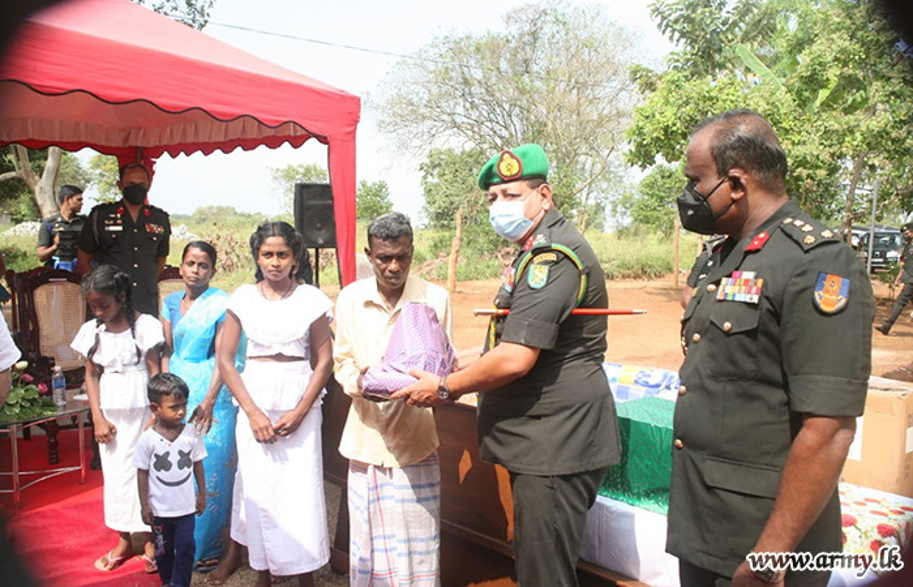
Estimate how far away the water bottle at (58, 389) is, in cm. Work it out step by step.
Edges: (58, 364), (59, 408)
Physical size ≈ 31.4 cm
Size in the image = √((59 − 58)² + (408 − 364)²) = 44 px
Focal length ≈ 640 px
Depth = focal length × physical size ÷ size in the image = 640 × 31.4 ÷ 44 = 456.7 cm
